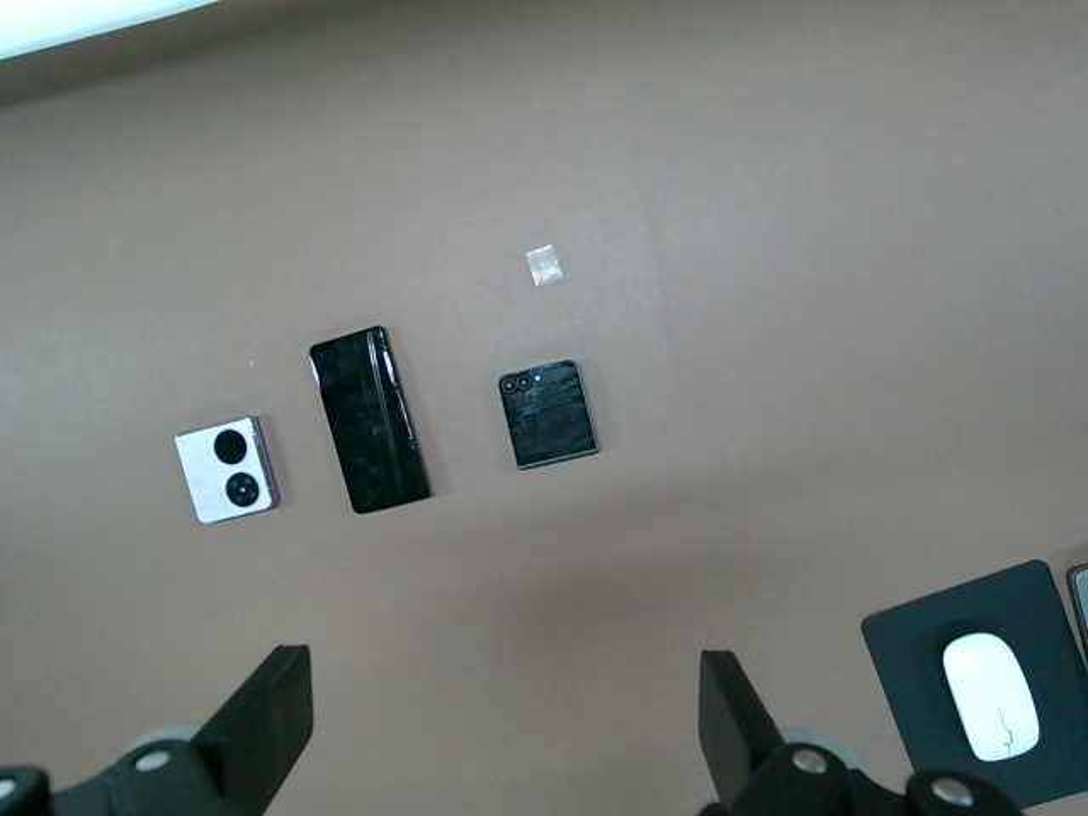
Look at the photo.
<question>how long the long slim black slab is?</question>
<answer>0.157 metres</answer>
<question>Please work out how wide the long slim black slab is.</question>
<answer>0.071 metres</answer>
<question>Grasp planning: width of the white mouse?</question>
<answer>0.059 metres</answer>
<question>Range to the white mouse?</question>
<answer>0.541 metres</answer>
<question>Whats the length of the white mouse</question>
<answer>0.106 metres</answer>
